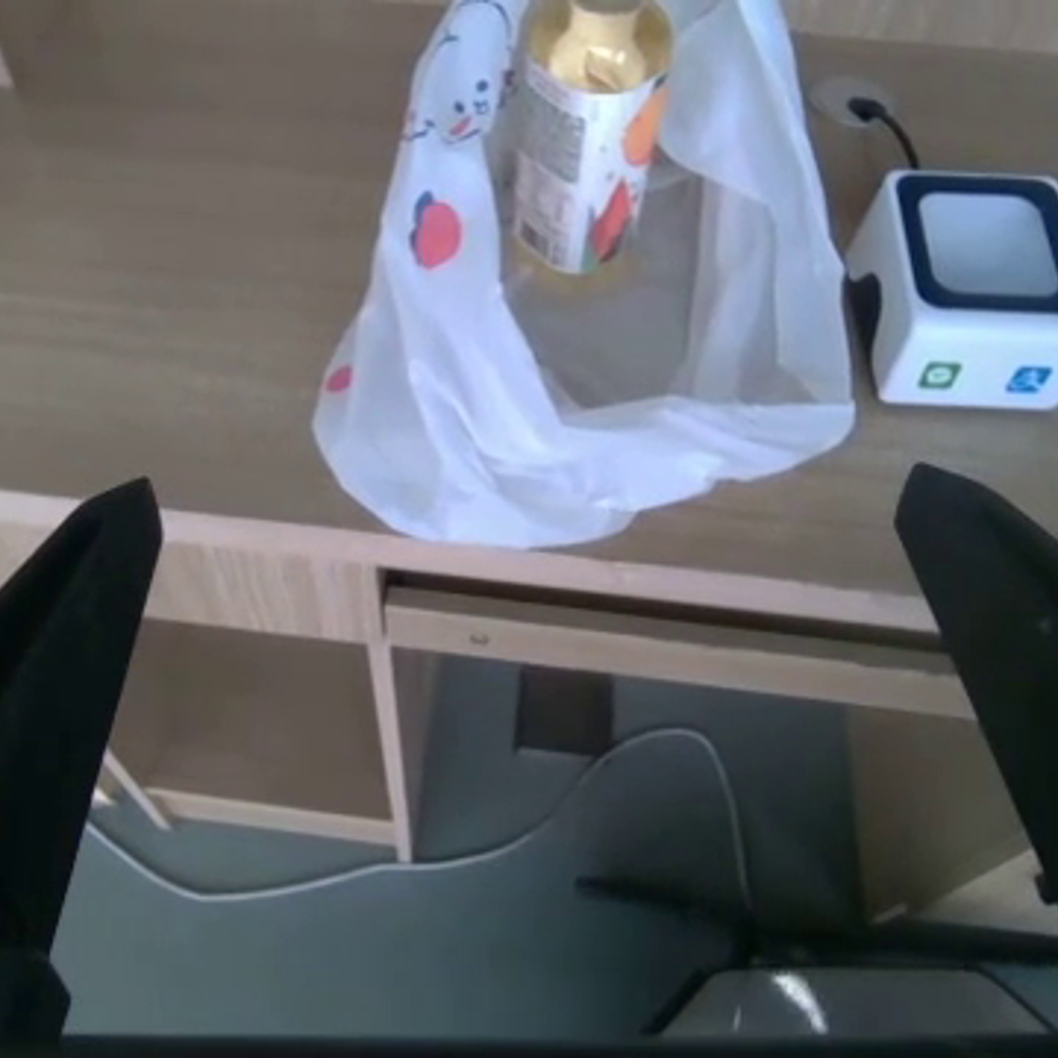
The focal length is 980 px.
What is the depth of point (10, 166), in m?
0.631
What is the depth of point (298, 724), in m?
1.062
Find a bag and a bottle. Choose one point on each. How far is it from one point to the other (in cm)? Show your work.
Bag: at (536, 412), depth ~ 36.8 cm
Bottle: at (621, 72), depth ~ 46.0 cm
Offset in the image plane ~ 18.2 cm
Depth offset = 46.0 - 36.8 = 9.2 cm
Total distance = sqrt(offset in the image plane**2 + depth offset**2) = sqrt(18.2**2 + 9.2**2) = 20.4 cm
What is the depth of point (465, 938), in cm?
105.4
